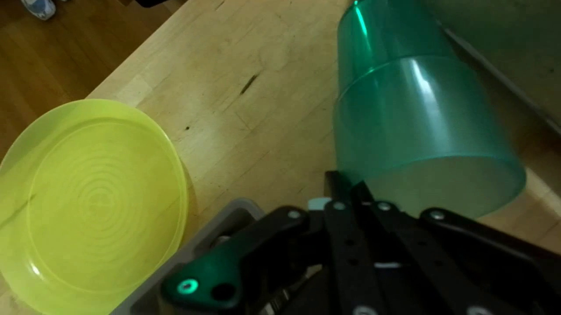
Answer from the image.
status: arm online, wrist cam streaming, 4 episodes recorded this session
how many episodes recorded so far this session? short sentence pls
4 episodes have been recorded this session.
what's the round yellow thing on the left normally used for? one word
eating
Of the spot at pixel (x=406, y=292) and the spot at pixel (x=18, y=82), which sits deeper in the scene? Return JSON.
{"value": "spot at pixel (x=18, y=82)"}
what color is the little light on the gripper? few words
bright green
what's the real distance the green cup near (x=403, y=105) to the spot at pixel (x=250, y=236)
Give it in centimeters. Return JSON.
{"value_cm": 8.6}
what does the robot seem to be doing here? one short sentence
It seems to be handling a green plastic cup on a wooden surface.
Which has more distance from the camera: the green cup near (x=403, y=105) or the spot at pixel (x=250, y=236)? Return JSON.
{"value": "green cup near (x=403, y=105)"}
